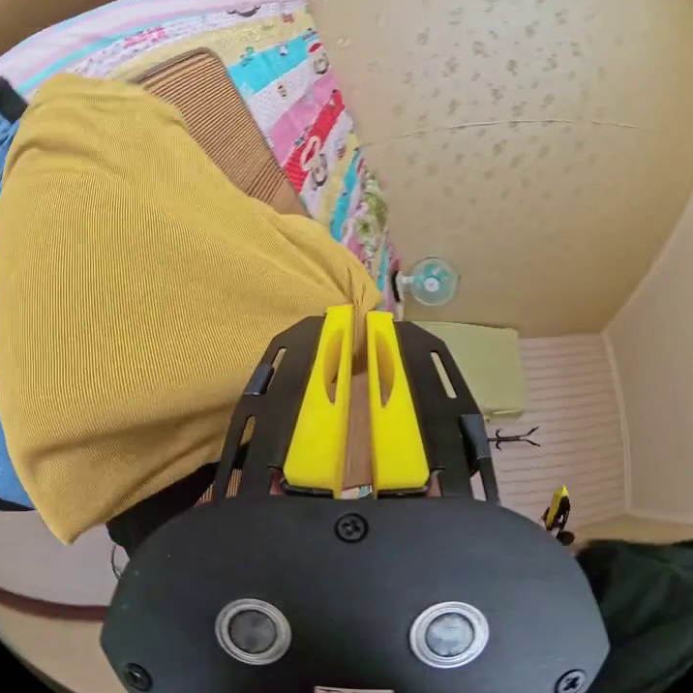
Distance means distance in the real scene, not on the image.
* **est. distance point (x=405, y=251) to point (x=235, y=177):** 1.7 meters
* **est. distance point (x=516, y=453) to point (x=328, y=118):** 3.4 meters
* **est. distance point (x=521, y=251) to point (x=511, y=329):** 1.3 meters
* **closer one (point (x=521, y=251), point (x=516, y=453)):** Point (x=521, y=251)
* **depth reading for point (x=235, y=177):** 0.5 meters
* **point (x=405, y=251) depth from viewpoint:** 2.1 meters
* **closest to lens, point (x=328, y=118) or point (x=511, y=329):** Point (x=328, y=118)
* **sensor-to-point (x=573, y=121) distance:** 0.8 meters
